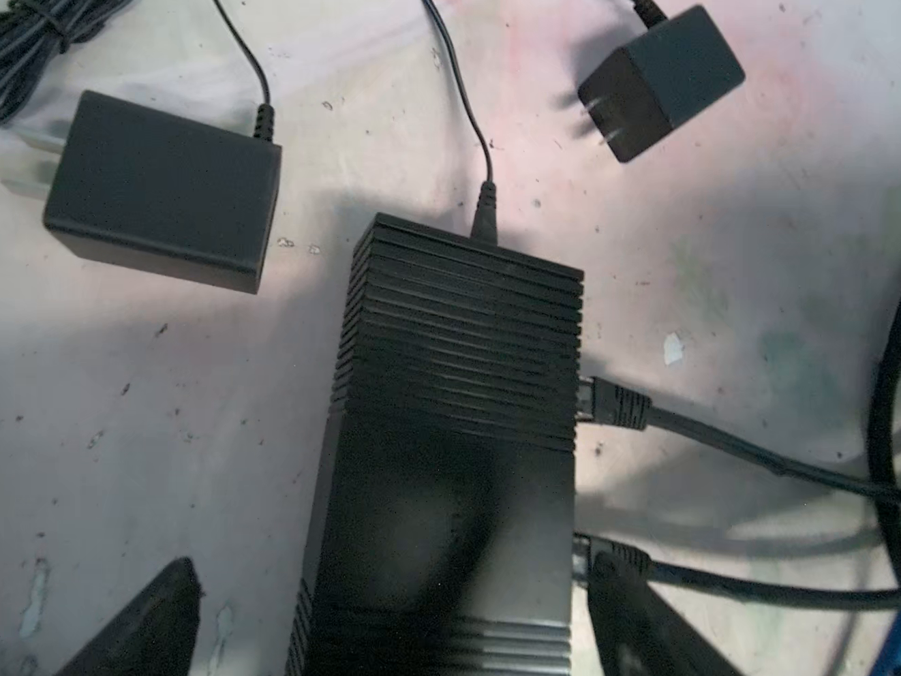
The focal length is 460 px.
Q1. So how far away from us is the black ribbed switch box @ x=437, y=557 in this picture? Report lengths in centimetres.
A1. 11.1 centimetres.

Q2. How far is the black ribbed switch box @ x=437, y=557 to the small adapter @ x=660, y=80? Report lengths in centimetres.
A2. 16.7 centimetres.

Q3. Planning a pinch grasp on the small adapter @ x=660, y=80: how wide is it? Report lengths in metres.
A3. 0.034 metres.

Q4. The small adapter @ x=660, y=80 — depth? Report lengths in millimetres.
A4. 164 millimetres.

